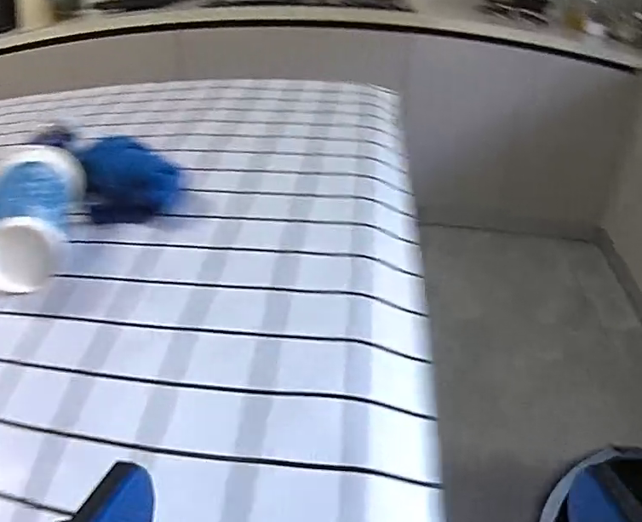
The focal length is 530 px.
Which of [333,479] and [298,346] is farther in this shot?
[298,346]

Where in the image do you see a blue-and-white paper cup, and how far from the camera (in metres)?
(25, 228), 0.267 metres

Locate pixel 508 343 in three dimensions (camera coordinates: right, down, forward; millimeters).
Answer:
(561, 241, 1475)

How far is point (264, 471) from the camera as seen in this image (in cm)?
20.0

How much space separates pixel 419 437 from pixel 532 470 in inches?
42.90

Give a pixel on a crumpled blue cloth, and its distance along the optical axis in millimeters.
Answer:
(128, 177), 349 millimeters

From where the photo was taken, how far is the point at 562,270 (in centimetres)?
179.5

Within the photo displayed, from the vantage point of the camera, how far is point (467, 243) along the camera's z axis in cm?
191.5

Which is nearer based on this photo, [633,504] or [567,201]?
[633,504]

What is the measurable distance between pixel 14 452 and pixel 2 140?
1.509 ft

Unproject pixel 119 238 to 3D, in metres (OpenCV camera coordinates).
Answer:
(-0.139, -0.018, 0.341)

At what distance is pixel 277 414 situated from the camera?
225 millimetres

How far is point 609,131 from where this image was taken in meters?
1.657

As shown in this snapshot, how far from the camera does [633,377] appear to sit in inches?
53.42

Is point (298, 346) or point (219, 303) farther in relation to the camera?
point (219, 303)

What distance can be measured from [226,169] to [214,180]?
0.068ft

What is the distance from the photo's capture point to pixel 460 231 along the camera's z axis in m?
1.976

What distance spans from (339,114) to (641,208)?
150.1cm

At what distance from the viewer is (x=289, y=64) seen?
1.656 meters
